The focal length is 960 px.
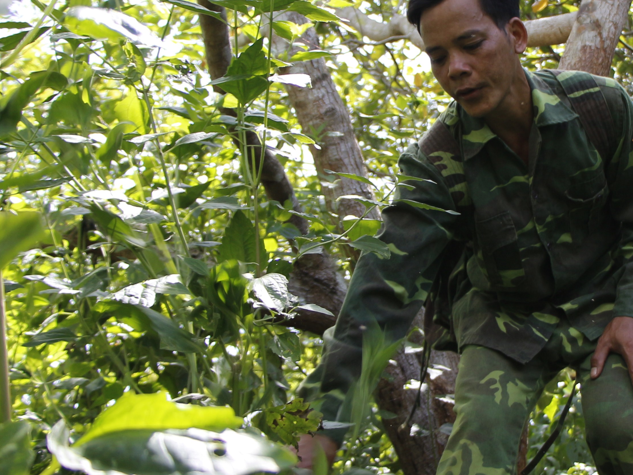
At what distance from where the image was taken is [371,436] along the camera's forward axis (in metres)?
2.49

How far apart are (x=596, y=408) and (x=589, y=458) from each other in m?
0.99

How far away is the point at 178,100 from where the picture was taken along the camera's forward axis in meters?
1.85

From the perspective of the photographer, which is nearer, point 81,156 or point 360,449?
point 81,156

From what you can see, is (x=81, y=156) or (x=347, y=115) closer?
(x=81, y=156)

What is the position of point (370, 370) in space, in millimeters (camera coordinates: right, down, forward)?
(56, 134, 984)

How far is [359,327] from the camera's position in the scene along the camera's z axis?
1.96m

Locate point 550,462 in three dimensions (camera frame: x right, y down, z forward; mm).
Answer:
(817, 785, 3308)

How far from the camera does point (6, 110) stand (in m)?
0.73

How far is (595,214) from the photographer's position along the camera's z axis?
2.46 m

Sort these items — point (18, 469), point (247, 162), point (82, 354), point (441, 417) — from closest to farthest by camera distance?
point (18, 469)
point (247, 162)
point (82, 354)
point (441, 417)

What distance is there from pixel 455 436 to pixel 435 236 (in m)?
0.46

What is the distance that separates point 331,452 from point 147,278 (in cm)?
44

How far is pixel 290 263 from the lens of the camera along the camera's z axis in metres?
1.54

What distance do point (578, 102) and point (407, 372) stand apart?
894 millimetres

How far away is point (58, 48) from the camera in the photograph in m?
1.39

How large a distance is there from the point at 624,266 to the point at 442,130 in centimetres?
59

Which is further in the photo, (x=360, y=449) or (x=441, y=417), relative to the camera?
(x=441, y=417)

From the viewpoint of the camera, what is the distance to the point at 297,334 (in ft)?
5.66

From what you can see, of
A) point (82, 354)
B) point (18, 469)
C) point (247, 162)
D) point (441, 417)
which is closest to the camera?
point (18, 469)

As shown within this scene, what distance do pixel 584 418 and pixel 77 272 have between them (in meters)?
1.11

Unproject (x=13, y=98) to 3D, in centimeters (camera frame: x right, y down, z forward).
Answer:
(-22, -10, 74)

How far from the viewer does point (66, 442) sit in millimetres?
677
